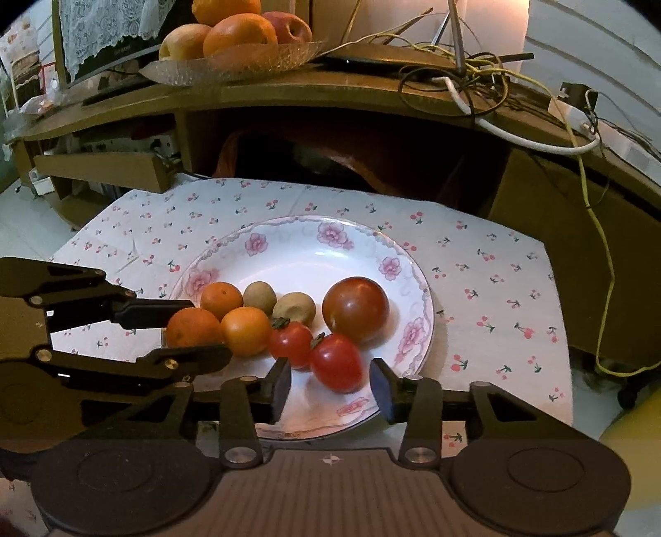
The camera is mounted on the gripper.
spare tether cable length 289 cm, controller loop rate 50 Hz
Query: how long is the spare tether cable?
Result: The spare tether cable is 289 cm long.
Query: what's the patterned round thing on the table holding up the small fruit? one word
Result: plate
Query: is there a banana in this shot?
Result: no, no banana visible
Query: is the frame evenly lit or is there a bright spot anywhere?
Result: bright glow near the top
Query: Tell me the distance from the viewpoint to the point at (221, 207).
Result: roughly 32.9 centimetres
